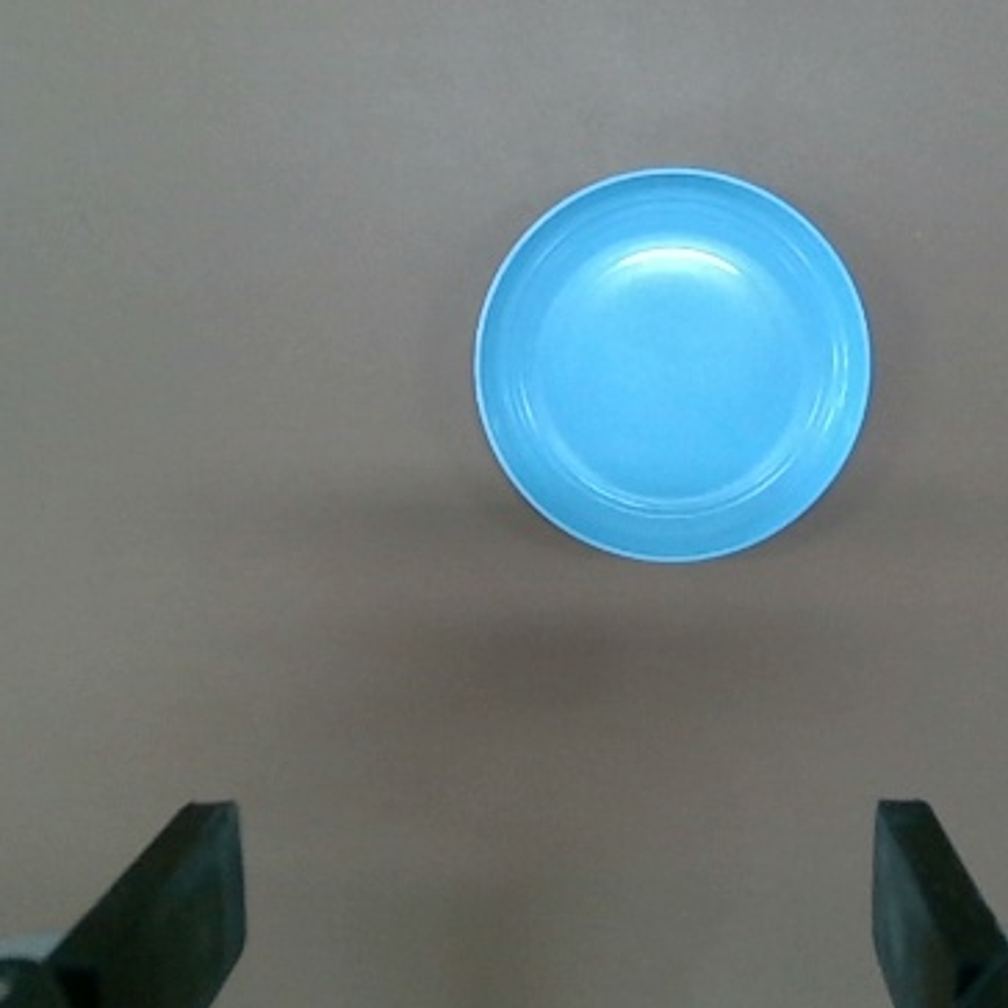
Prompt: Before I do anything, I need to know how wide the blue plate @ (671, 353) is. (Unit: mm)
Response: 195

